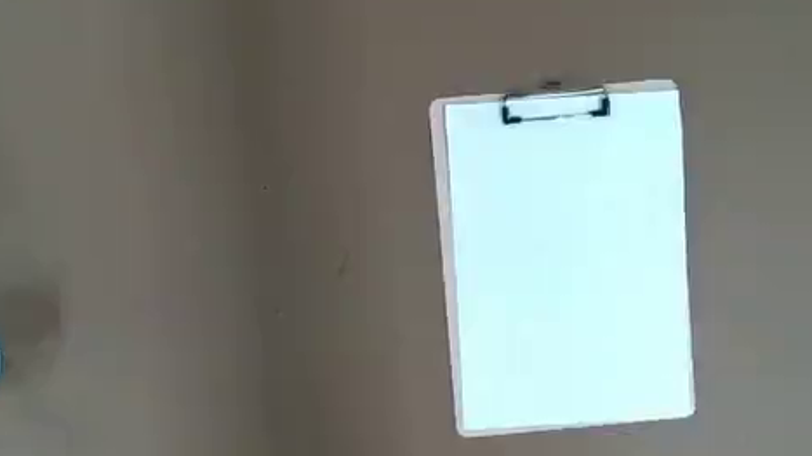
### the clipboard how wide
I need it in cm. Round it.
22cm.

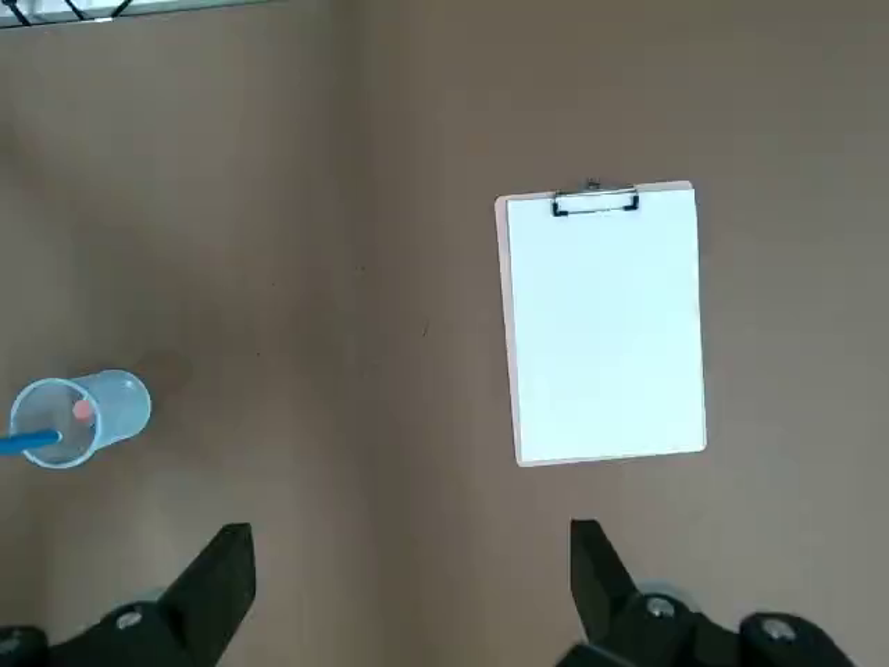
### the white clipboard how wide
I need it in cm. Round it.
22cm.

